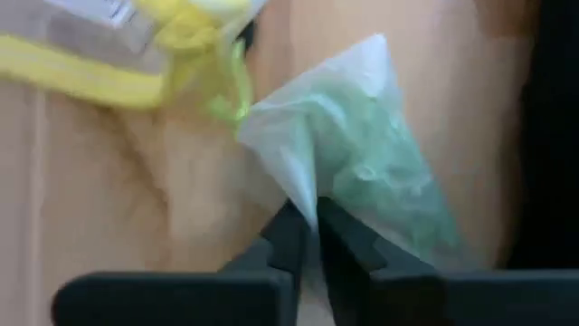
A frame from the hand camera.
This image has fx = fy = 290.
The estimated depth of the thin pale-green plastic bag near (363, 172) from the camera is 3.9 in.
The surface at (360, 93) lies at roughly 3.9 in from the camera.
From where the picture was taken, the surface at (527, 288) is about 1.4 in away.
The camera sees the surface at (107, 91) at a depth of 4.0 in.
The z-distance from the camera to the surface at (384, 123) is 4.0 in.
